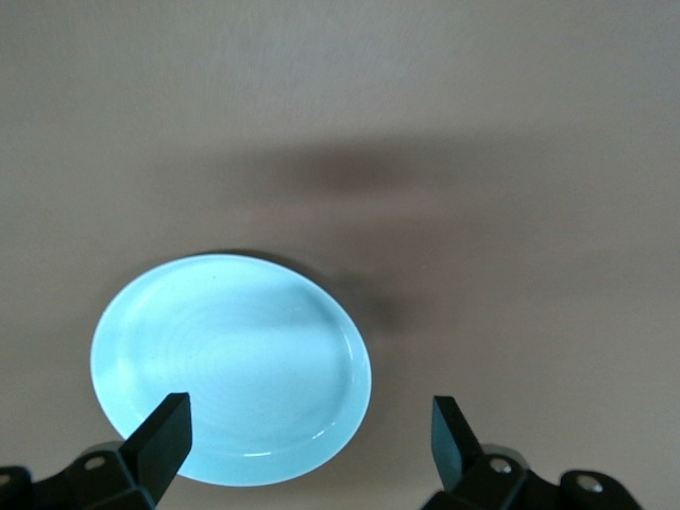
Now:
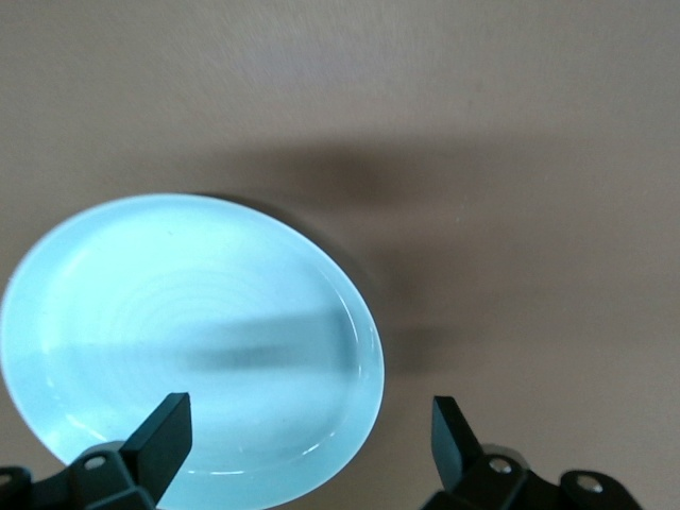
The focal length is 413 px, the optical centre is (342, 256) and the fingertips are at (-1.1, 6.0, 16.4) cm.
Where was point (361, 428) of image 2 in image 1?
[355, 419]
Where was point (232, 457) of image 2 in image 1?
[257, 442]
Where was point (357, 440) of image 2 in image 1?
[352, 428]
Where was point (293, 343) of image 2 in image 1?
[302, 355]
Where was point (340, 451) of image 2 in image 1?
[340, 435]
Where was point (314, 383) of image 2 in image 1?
[319, 384]
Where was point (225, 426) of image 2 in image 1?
[251, 419]
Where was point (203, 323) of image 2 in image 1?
[234, 341]
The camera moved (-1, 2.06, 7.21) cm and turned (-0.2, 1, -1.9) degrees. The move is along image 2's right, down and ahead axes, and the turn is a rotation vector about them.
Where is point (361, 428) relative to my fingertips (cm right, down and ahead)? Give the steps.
In image 1: (355, 419)
Lens distortion: small
Corrected for the turn = (355, 419) rotated by (0.2, -1, 1.9) degrees = (342, 418)
Shift in x = 342 - 361 = -19 px
Pixels from centre = 342 - 342 = 0 px
Depth = (focal length × move right - pixels from centre × move ahead) / shift = (413 × (-1) - 0 × 7.21) / (-19) = (-413 - 0) / (-19) = -413 / (-19) = 21.7 cm
Right of the camera = (x - centre x) × depth / focal length = (361 - 342) × 21.7 / 413 = 1.0 cm
Down from the camera = (y - centre y) × depth / focal length = (428 - 256) × 21.7 / 413 = 9.0 cm
Offset = (right, down, depth) - fingertips = (1.0, 9.0, 21.7) - (-1.1, 6.0, 16.4) = (2.1, 3.0, 5.3) cm
Between the fingers? no
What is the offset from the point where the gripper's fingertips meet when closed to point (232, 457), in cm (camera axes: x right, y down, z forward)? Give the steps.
In image 1: (257, 442)
Lens distortion: small
Corrected for the turn = (257, 442) rotated by (0.2, -1, 1.9) degrees = (243, 438)
Shift in y = 438 - 457 = -19 px
Pixels from centre = 438 - 256 = 182 px
Depth = (focal length × move down - pixels from centre × move ahead) / shift = (413 × 2.06 - 182 × 7.21) / (-19) = (850.78 - 1312.22) / (-19) = -461.44 / (-19) = 24.3 cm
Right of the camera ≈ -6.6 cm
Down from the camera ≈ 11.9 cm
Offset = (right, down, depth) - fingertips = (-6.6, 11.9, 24.3) - (-1.1, 6.0, 16.4) = (-5.5, 5.9, 7.9) cm
Between the fingers? no
